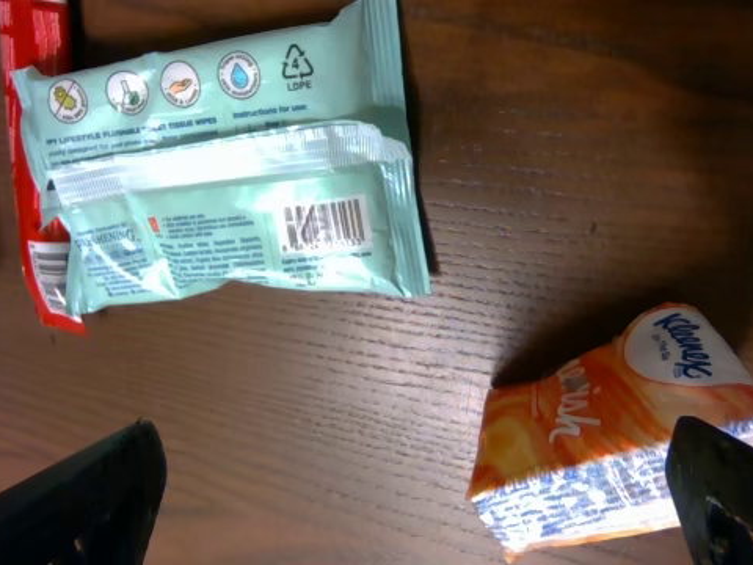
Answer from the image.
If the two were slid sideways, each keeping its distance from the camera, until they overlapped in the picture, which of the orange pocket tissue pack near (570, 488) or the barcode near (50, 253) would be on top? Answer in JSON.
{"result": "the orange pocket tissue pack"}
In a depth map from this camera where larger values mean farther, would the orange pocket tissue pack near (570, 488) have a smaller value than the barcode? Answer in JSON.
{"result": "yes"}
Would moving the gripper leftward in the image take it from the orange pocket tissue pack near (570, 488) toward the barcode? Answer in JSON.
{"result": "yes"}
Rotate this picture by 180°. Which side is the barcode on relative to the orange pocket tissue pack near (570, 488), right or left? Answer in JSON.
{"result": "right"}
